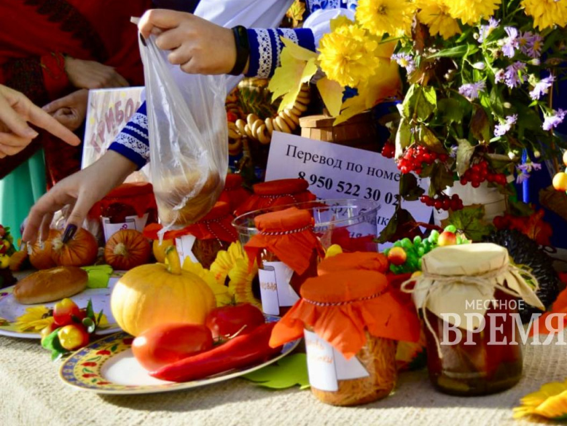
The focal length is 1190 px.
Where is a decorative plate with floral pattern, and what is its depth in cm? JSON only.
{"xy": [127, 371], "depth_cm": 107.3}
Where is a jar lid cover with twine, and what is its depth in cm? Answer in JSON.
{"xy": [348, 312], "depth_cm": 95.2}
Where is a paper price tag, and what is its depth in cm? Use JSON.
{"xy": [341, 173], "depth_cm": 137.5}
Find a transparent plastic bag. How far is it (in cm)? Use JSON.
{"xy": [184, 138], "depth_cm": 135.9}
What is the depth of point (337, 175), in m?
1.378
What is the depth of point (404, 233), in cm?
125.4
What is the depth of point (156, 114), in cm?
135.6
